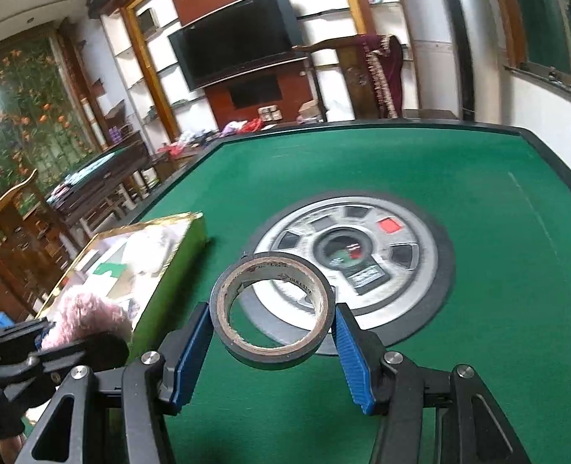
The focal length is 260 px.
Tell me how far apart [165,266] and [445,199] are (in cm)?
33.8

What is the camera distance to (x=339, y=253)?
0.843 ft

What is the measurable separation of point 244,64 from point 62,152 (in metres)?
2.297

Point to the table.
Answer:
[506,333]

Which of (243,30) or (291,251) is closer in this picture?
(291,251)

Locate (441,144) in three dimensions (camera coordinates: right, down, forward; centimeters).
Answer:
(29.3, -16.5, 40.2)

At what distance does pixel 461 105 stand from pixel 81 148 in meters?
3.826

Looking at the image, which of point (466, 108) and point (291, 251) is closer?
point (291, 251)

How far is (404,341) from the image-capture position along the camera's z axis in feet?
0.550

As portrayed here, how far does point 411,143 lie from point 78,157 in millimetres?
3379

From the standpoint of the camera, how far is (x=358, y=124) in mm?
549

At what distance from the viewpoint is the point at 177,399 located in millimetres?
61

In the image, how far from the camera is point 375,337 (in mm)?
90

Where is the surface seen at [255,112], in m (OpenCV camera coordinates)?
(-0.274, -1.150, 2.297)

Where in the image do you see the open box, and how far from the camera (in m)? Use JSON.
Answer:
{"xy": [169, 275], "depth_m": 0.245}

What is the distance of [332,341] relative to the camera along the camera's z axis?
185 mm

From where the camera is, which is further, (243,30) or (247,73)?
(247,73)

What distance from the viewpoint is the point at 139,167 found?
1.674 m

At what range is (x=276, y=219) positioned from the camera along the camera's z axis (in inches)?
13.00
